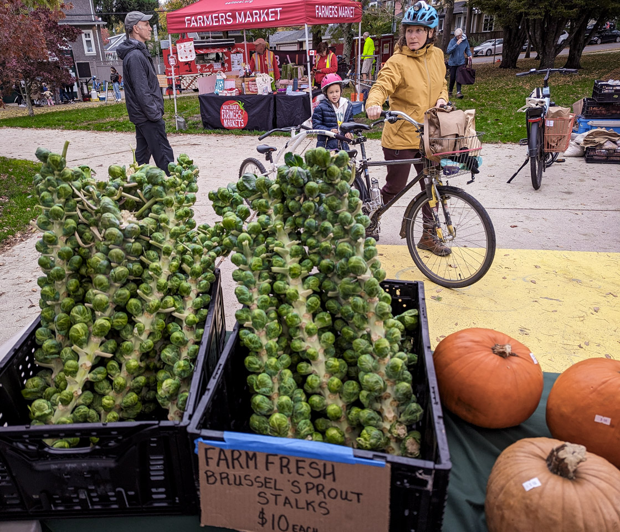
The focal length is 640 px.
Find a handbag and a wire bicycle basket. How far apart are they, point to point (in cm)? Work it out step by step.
Handbag: at (443, 132), depth ≈ 380.8 cm
Wire bicycle basket: at (455, 154), depth ≈ 387.3 cm
Difference in the image plane ≈ 14.7 cm
Depth difference = 387.3 − 380.8 = 6.5 cm
Straight-line distance = √(difference in the image plane² + depth difference²) = √(14.7² + 6.5²) = 16.1 cm
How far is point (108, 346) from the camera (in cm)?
224.6
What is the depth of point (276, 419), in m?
2.08
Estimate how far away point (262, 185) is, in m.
2.34
